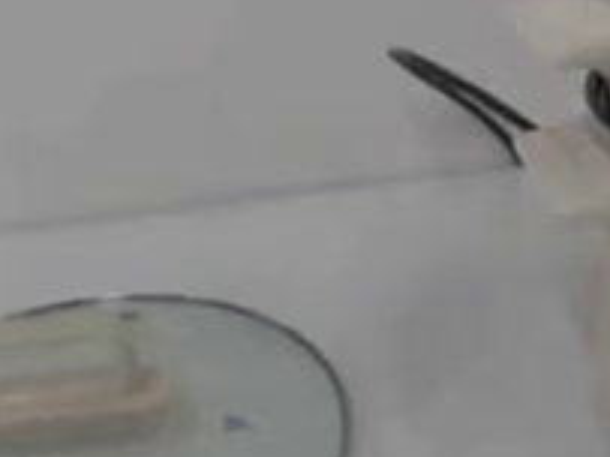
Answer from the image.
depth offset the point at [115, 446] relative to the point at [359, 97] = -23.4 cm
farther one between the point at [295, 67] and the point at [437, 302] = the point at [295, 67]
